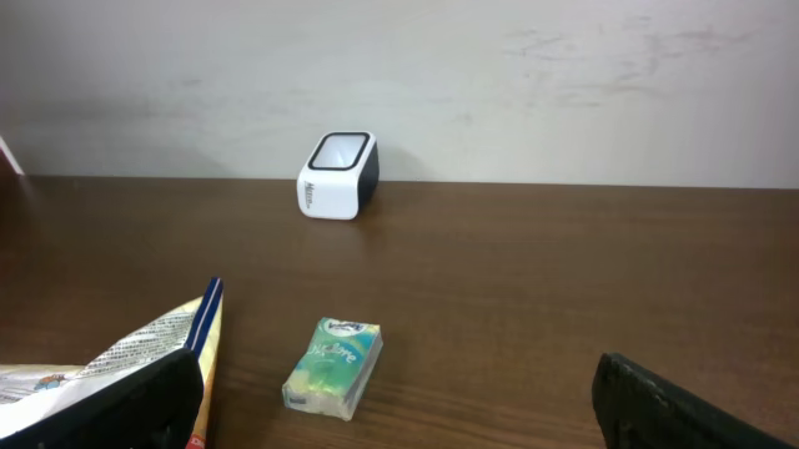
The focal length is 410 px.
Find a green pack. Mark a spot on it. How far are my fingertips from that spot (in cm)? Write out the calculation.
Where the fingertips would meet: pixel (395, 371), depth ≈ 9.5 cm
Green pack: pixel (322, 387), depth ≈ 27.6 cm
Ahead = object depth − fingertip depth = 27.6 − 9.5 = 18.1 cm
Right of the fingertips ≈ -5.0 cm
Down from the fingertips ≈ 7.7 cm
Straight-line distance = √(ahead² + right² + down²) = √(18.1² + (-5.0)² + 7.7²) = 20.3 cm
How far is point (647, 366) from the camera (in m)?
0.300
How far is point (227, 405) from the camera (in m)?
0.302
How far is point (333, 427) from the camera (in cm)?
27.9
